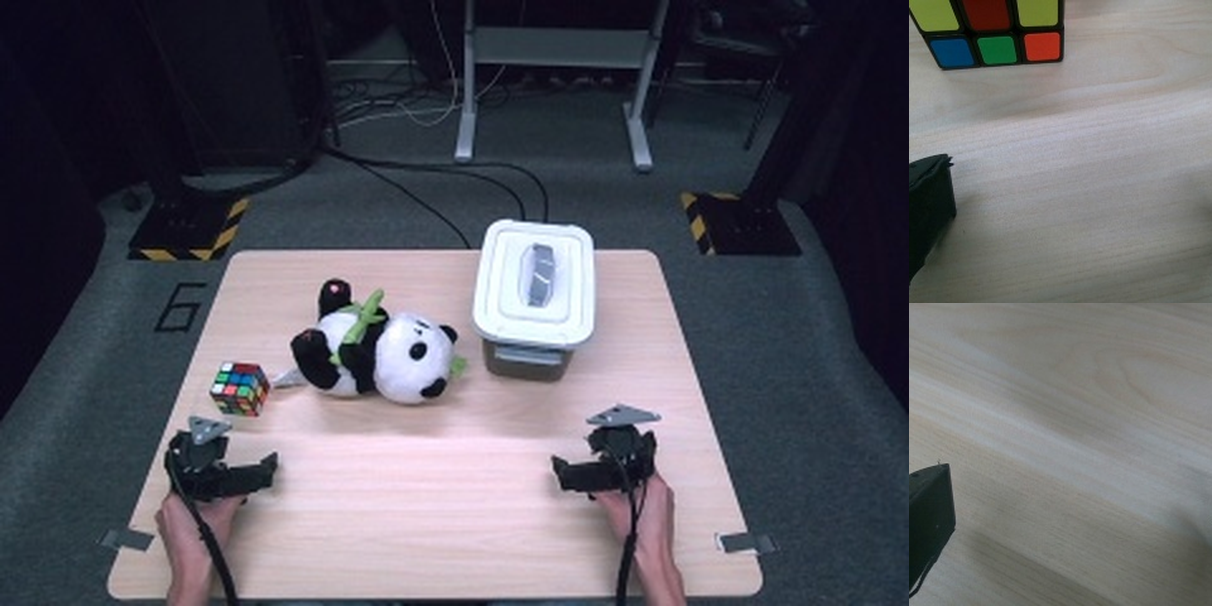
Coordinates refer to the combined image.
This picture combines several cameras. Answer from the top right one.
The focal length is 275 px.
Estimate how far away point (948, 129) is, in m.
0.111
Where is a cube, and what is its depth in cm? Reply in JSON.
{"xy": [987, 32], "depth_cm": 10.6}
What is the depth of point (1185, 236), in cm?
9.4
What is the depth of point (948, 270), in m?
0.089
